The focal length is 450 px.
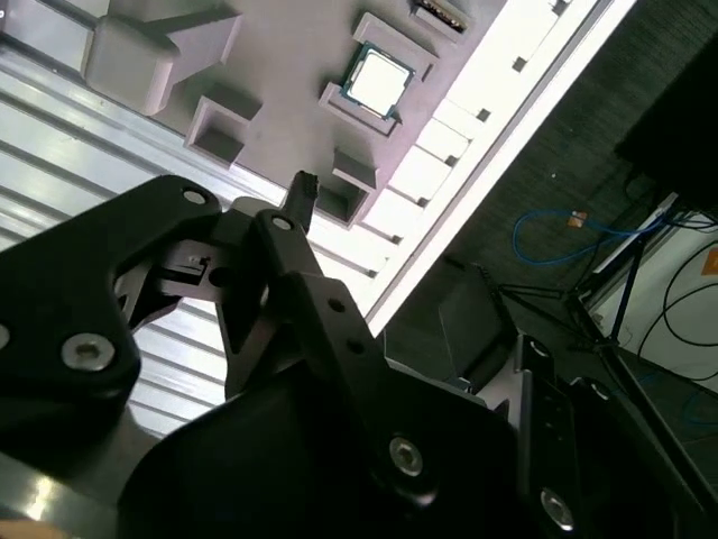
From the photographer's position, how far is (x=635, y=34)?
1.06 m

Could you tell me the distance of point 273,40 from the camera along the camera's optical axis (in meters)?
0.29

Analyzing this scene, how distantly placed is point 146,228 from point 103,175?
0.32m

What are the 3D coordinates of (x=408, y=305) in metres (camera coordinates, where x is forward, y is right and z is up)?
(1.525, 0.175, -0.133)

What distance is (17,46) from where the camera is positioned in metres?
0.30

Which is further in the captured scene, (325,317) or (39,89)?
(39,89)

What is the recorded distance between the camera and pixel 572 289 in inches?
52.00

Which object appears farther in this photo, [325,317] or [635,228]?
[635,228]

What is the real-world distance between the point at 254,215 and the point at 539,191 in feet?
4.31

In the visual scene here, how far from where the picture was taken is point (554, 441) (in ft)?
0.27

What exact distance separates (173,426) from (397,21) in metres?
0.48

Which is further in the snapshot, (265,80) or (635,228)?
(635,228)

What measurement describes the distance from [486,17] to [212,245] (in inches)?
10.44

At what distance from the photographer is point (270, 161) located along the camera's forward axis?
13.28 inches

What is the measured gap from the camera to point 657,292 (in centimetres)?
130.0

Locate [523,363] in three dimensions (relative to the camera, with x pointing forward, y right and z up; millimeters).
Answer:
(108, 40, -23)

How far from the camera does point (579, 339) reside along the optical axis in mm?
1554
